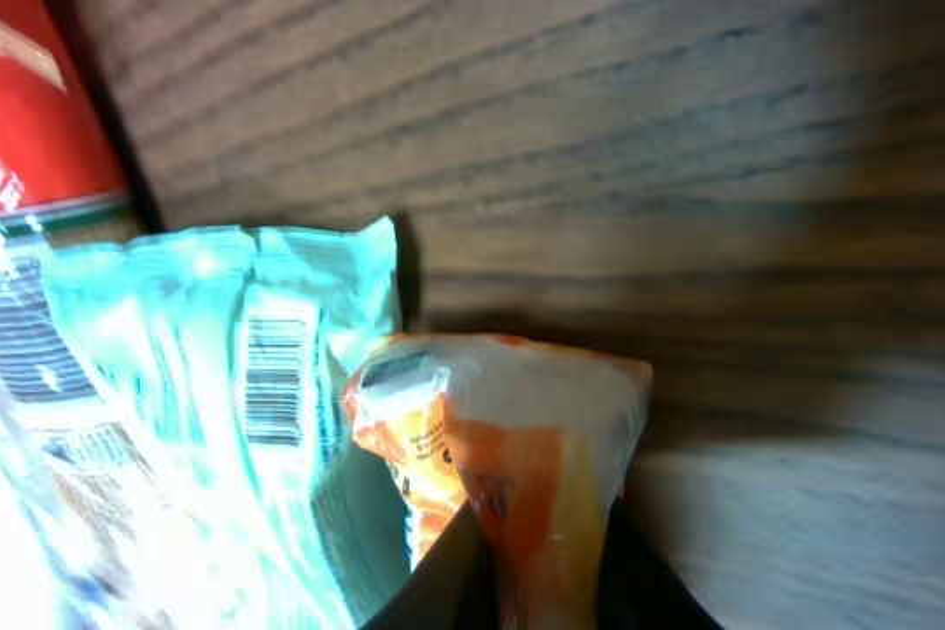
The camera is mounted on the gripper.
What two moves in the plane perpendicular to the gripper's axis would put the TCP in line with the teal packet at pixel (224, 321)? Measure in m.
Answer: In the gripper's own frame, pointing the fingers straight at the teal packet at pixel (224, 321) calls for a shift of 0.059 metres to the left and 0.027 metres up.
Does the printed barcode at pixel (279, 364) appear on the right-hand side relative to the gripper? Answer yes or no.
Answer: No.
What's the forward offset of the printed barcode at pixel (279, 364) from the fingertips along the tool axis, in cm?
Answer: It's 1.6 centimetres.
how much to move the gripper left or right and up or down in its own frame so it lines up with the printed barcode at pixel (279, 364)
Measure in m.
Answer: The gripper should go 0.049 metres to the left and 0.021 metres up.
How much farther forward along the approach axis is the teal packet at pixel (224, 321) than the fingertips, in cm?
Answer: 2.0 centimetres along the approach axis.
